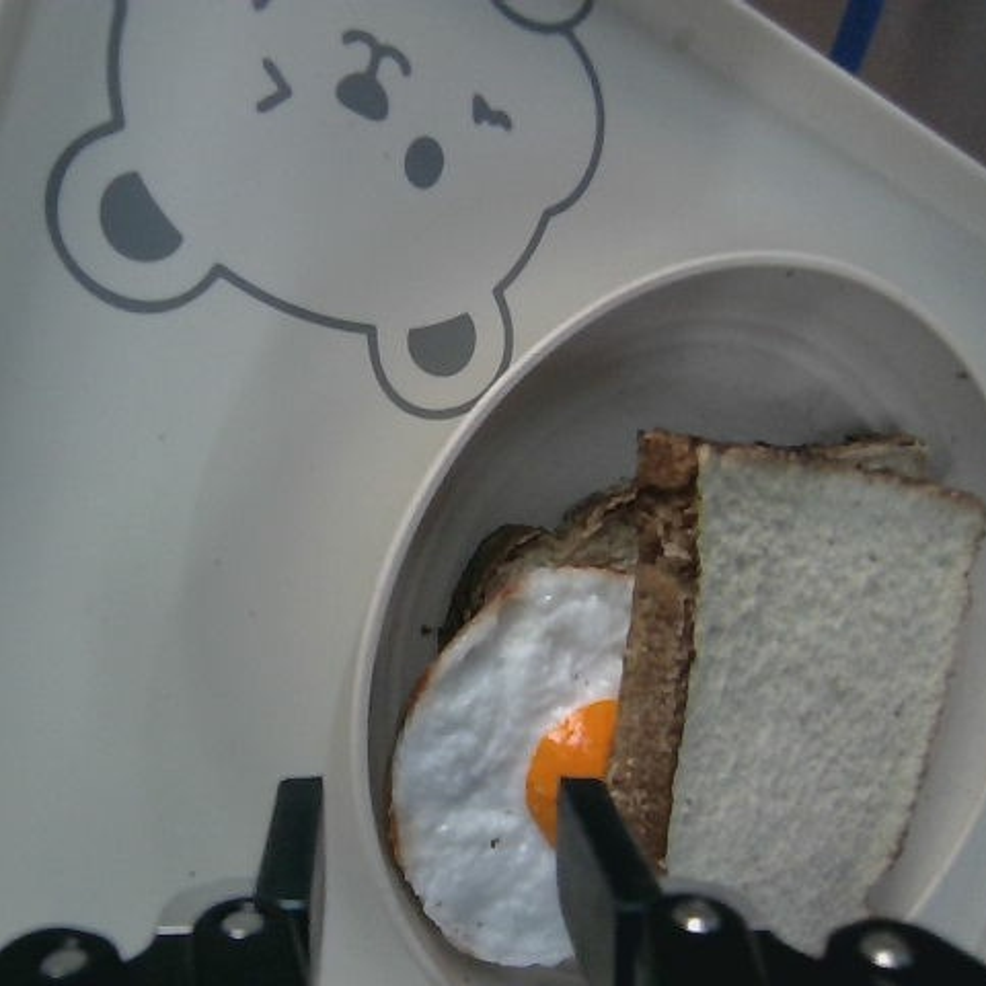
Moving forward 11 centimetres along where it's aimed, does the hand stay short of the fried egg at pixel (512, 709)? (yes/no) no
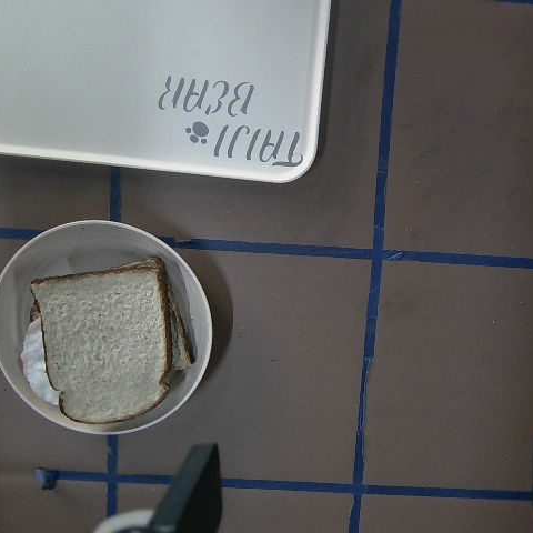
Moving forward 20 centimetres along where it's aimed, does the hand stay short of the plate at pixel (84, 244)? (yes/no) yes
